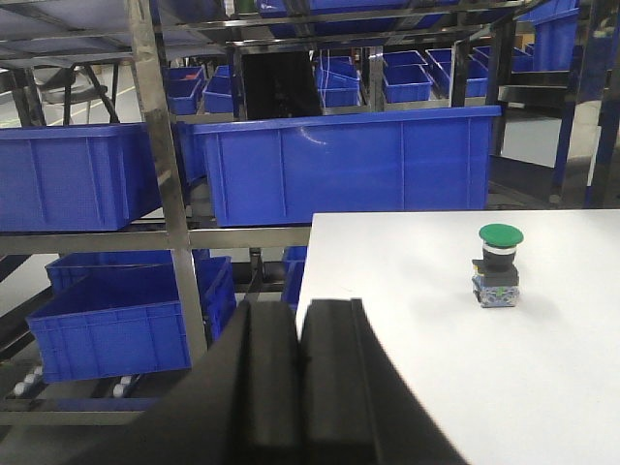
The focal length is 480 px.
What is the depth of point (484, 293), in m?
0.445
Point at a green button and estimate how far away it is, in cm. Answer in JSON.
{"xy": [496, 234], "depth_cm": 43.8}
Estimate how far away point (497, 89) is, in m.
1.241
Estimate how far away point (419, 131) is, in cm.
71.8
